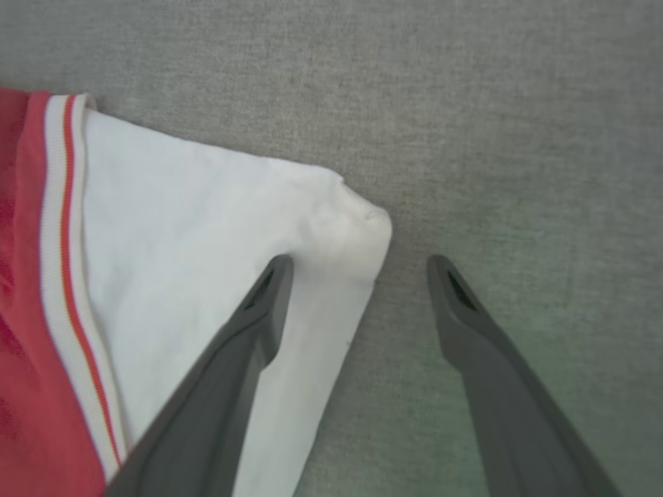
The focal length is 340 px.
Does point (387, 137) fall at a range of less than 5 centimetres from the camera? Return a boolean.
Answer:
False
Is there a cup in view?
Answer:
No, there's no cup.
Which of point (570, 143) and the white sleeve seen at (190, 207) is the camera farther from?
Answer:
white sleeve seen at (190, 207)
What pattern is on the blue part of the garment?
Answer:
That part is red, not blue.
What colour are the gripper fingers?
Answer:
The gripper fingers are dark grey.
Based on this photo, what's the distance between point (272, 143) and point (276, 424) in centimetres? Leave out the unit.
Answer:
9.6
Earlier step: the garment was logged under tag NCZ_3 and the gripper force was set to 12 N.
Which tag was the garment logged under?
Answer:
The garment was logged under tag NCZ_3.
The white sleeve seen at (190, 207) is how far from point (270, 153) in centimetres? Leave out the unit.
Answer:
3.4
